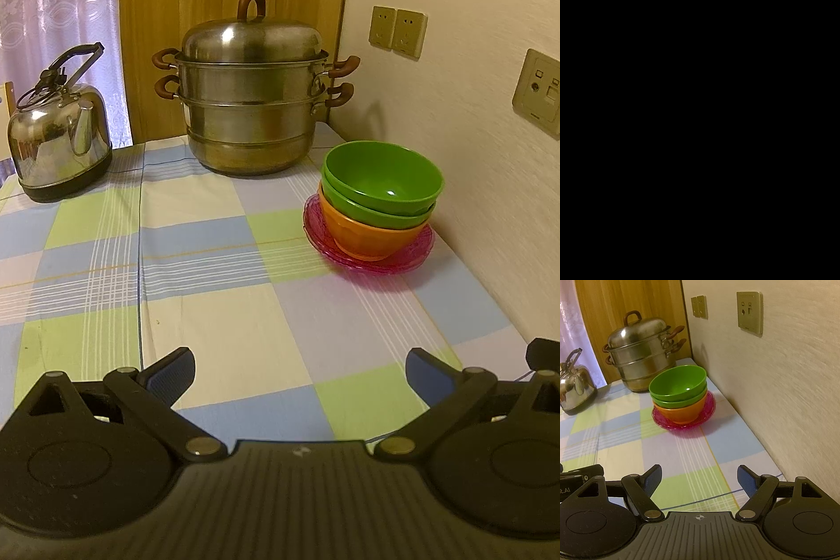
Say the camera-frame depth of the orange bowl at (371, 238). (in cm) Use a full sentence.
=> In camera coordinates, the orange bowl at (371, 238) has a depth of 36.8 centimetres.
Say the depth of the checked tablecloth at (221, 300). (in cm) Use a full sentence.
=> In camera coordinates, the checked tablecloth at (221, 300) has a depth of 40.3 centimetres.
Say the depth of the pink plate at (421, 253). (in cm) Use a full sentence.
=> In camera coordinates, the pink plate at (421, 253) has a depth of 40.9 centimetres.
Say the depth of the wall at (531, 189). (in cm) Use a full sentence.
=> In camera coordinates, the wall at (531, 189) has a depth of 31.8 centimetres.
